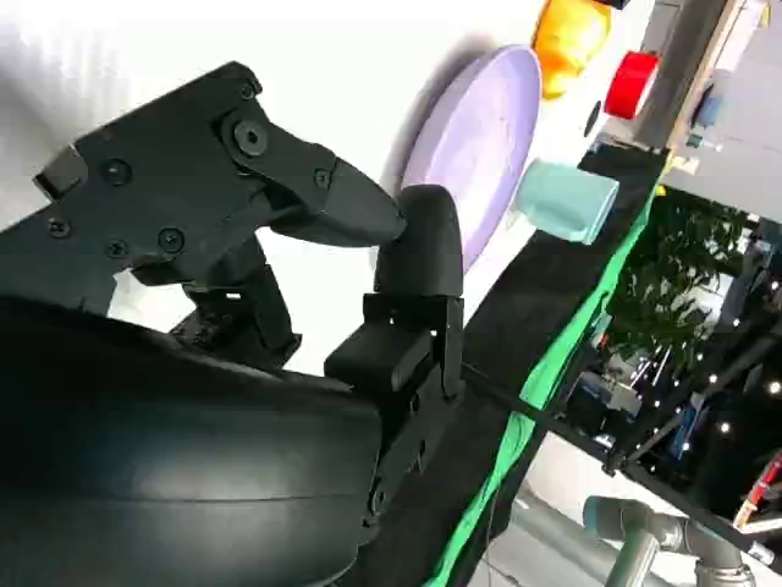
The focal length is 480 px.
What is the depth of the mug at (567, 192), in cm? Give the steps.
Real size: about 8.3 cm
Edges: (553, 235), (576, 166)
Size in pixels = sqrt((576 - 553)^2 + (235 - 166)^2) = 73 px
Distance = focal length * real size / size in pixels = 480 * 8.3 / 73 = 54.6 cm
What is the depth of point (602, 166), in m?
1.092
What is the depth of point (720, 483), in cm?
480.5
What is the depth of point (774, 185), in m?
2.141
